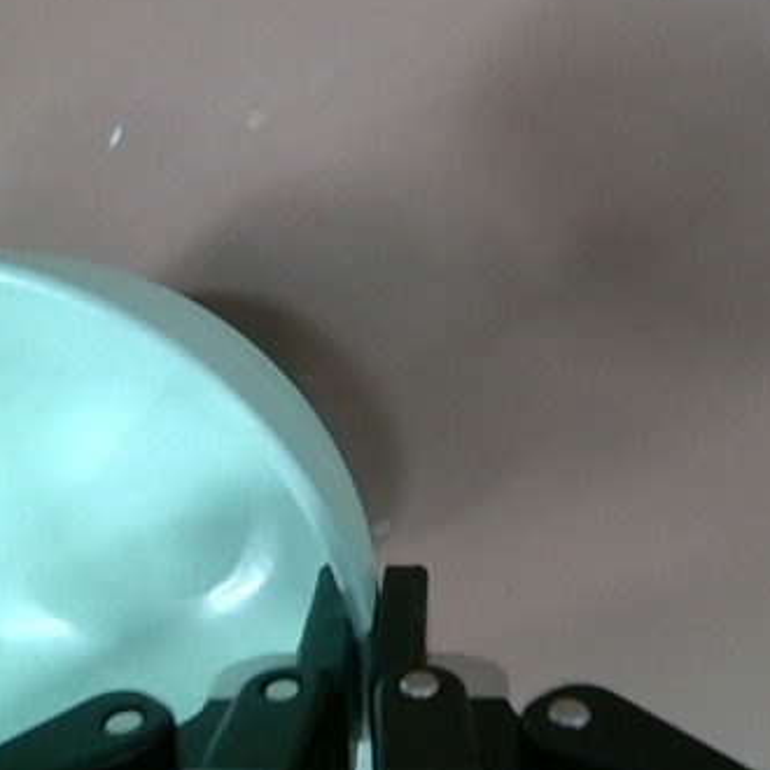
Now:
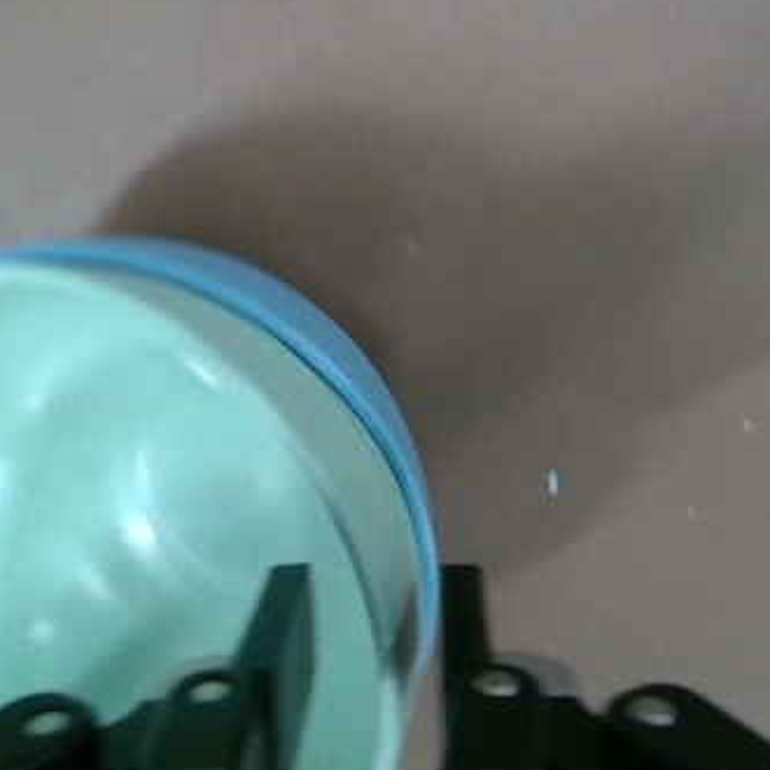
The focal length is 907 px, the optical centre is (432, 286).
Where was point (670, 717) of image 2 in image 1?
on the gripper
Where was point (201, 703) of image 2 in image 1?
on the gripper
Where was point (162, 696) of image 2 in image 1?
on the gripper
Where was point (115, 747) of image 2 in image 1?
on the gripper
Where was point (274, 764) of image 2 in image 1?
on the gripper
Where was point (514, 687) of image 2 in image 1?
on the gripper
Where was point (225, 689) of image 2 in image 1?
on the gripper
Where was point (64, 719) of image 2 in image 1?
on the gripper
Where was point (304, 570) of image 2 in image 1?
on the gripper
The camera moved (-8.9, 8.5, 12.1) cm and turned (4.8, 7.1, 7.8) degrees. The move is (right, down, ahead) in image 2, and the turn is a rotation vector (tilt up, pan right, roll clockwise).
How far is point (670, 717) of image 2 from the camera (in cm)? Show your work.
Same point in image 1: it moves with the camera, so can't triangulate
Estimated depth ≈ 10.6 cm
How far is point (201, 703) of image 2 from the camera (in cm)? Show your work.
Same point in image 1: it moves with the camera, so can't triangulate
Estimated depth ≈ 11.3 cm
